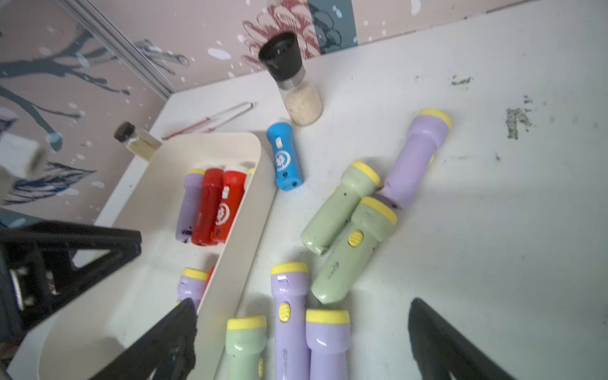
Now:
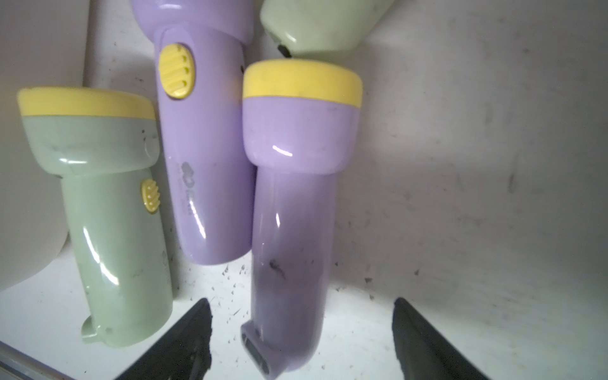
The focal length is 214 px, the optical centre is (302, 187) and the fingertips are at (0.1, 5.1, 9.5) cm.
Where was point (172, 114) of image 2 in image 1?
[281, 328]
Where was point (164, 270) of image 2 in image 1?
out of view
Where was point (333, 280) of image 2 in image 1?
out of view
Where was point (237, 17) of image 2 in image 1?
[303, 288]
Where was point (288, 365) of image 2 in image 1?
out of view
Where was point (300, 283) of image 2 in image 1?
out of view
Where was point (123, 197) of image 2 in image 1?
[252, 367]
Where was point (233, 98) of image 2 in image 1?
[302, 320]
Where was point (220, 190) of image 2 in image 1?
[297, 361]
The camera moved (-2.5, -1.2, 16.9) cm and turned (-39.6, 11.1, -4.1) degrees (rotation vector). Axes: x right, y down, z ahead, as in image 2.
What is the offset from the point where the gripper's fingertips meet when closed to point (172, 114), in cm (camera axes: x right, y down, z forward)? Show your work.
Match in image 1: (281, 328)
Lens distortion: small
With the camera's turn undone = (281, 328) rotated by (39.6, -11.1, 4.1) degrees = (239, 162)
Parallax in x = 239 − 172 = 67 px
Pixels from centre = 239 − 302 = -63 px
Depth = (focal length × move right − pixels from centre × move ahead) / parallax = (214 × (-2.5) − (-63) × 16.9) / 67 = (-535 − (-1064.7)) / 67 = 529.7 / 67 = 7.9 cm
Right of the camera ≈ -4.8 cm
Down from the camera ≈ -2.5 cm
Offset = (right, down, depth) − fingertips = (-4.8, -2.5, 7.9) − (0.1, 5.1, 9.5) = (-4.9, -7.6, -1.6) cm
Between the fingers? no
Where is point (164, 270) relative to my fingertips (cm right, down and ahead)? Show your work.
Match in image 1: out of view, so can't triangulate
Depth by eye ≈ 12.2 cm
Right of the camera ≈ -7.9 cm
Down from the camera ≈ 4.4 cm
Offset = (right, down, depth) − fingertips = (-7.9, 4.4, 12.2) − (0.1, 5.1, 9.5) = (-8.0, -0.7, 2.7) cm
Between the fingers? no
